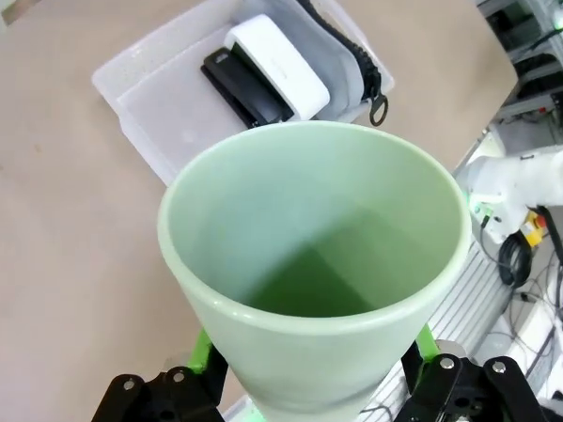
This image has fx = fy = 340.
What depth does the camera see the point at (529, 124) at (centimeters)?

195.4

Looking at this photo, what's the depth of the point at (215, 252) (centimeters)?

11.2

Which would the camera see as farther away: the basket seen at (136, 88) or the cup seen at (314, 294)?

basket

